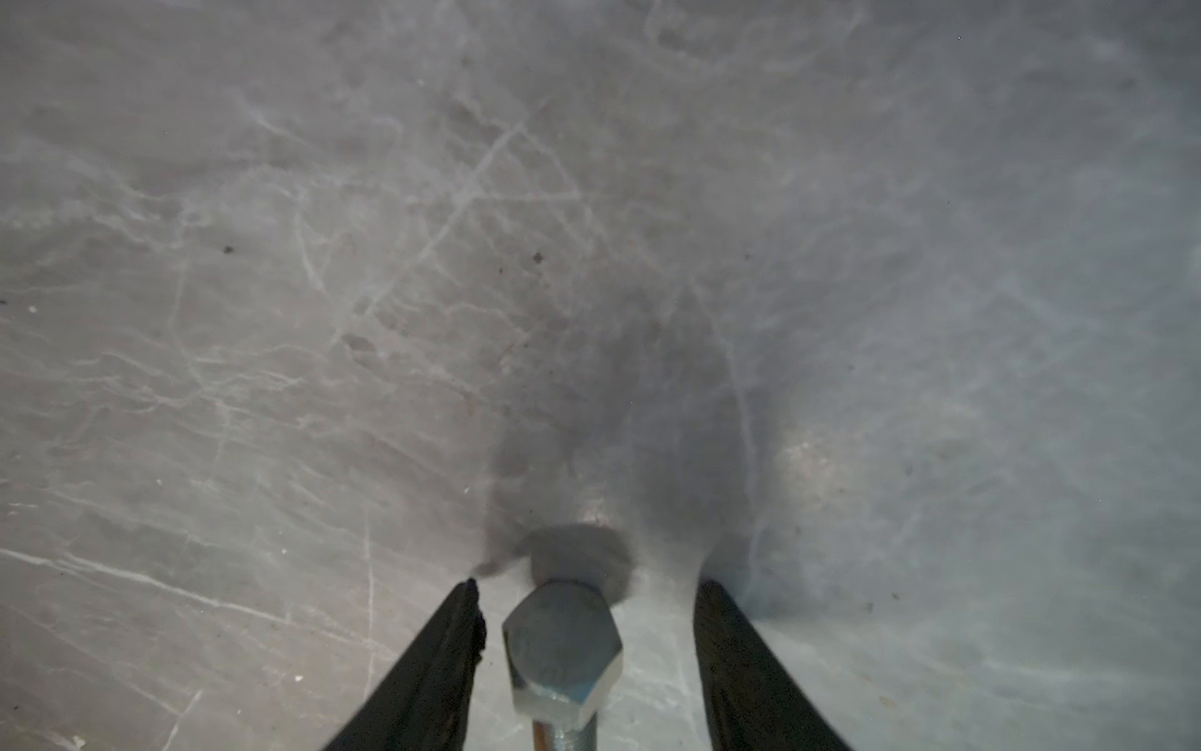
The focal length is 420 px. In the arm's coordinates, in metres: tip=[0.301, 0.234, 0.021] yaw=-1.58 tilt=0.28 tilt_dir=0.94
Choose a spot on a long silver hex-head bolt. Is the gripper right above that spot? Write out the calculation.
Long silver hex-head bolt: at (562, 656)
Spot straight below the gripper: (582, 605)
Gap right in the picture: about -0.002 m
Gap up in the picture: about -0.002 m
Picture right, in the arm's axes = (cos(yaw), sin(yaw)) = (cos(-1.58), sin(-1.58)) = (-0.009, -1.000)
Picture up, in the arm's axes = (-sin(yaw), cos(yaw)) = (1.000, -0.009)
Move = gap right * picture right + gap up * picture up = -0.002 * (-0.009, -1.000) + (-0.002) * (1.000, -0.009) = (-0.002, 0.002) m
Goal = tip + move = (0.301, 0.234) + (-0.002, 0.002) = (0.299, 0.236) m
Length of the move = sqrt((-0.002)^2 + 0.002^2) = 0.003 m
Lined up (within 0.02 m)? 0.003 < 0.02, so yes
